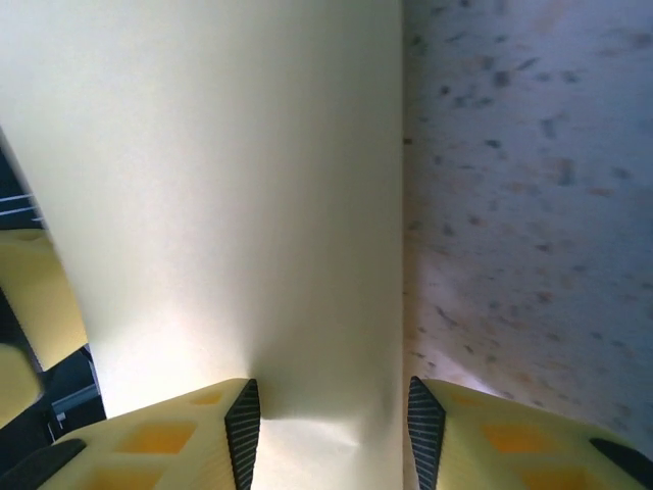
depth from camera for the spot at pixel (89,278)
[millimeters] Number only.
147
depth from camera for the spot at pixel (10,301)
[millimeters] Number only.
144
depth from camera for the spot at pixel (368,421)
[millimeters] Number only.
115
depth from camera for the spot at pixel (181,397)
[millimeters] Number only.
78
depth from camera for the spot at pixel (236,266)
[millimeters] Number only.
114
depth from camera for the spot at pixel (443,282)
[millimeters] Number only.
96
